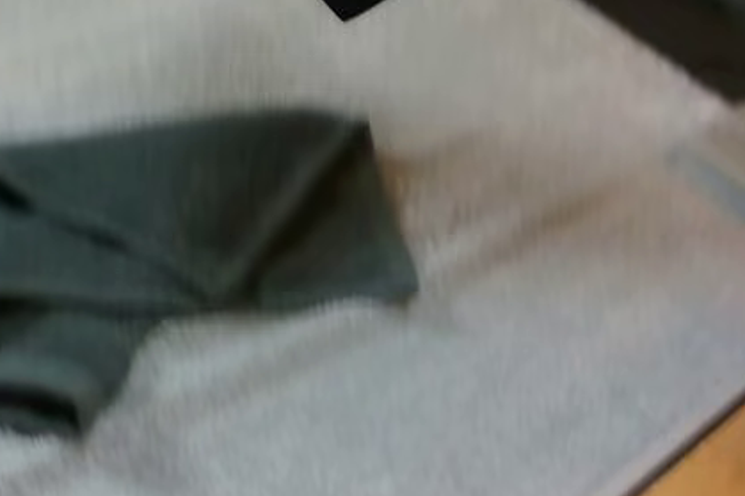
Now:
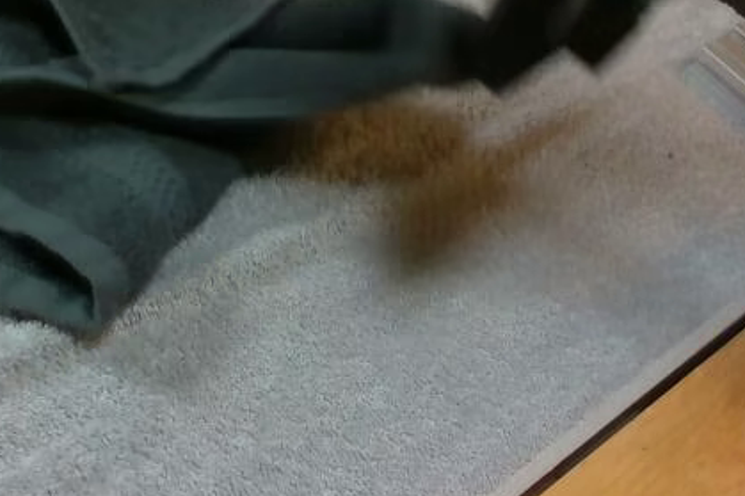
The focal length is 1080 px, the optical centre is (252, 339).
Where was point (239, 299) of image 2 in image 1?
[248, 398]
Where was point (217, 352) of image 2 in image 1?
[229, 450]
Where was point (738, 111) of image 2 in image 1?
[728, 193]
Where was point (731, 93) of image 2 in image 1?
[719, 177]
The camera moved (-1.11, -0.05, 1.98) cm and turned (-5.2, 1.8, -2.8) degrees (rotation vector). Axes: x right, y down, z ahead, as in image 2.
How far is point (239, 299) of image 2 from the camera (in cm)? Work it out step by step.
In image 1: (248, 398)
Lens distortion: small
Without the rotation = (248, 398) rotated by (5.2, -1.8, 2.8) degrees = (214, 299)
Shift in x = 214 - 239 = -25 px
Pixels from centre = 214 - 252 = -38 px
Depth = (focal length * move right - pixels from centre * move ahead) / shift = (1080 * (-1.11) - (-38) * 1.98) / (-25) = (-1198.8 - (-75.24)) / (-25) = -1123.56 / (-25) = 44.9 cm
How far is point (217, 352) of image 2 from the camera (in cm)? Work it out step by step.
In image 1: (229, 450)
Lens distortion: small
Without the rotation = (229, 450) rotated by (5.2, -1.8, 2.8) degrees = (192, 350)
Shift in x = 192 - 217 = -25 px
Pixels from centre = 192 - 252 = -60 px
Depth = (focal length * move right - pixels from centre * move ahead) / shift = (1080 * (-1.11) - (-60) * 1.98) / (-25) = (-1198.8 - (-118.8)) / (-25) = -1080 / (-25) = 43.2 cm
